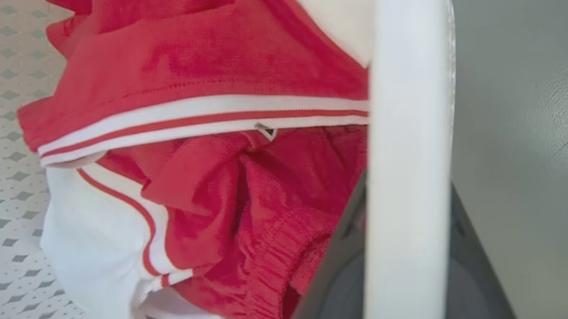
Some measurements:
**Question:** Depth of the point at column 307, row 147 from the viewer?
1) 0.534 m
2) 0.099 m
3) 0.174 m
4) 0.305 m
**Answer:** 3

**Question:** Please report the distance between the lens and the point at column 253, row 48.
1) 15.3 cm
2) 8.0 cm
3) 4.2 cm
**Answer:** 1

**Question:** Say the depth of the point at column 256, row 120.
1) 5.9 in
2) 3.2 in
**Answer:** 1

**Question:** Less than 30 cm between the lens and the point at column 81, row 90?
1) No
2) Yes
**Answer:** 2

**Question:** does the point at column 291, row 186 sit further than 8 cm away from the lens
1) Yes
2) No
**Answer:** 1

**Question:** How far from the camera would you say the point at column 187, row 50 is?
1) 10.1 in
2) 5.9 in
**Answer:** 2

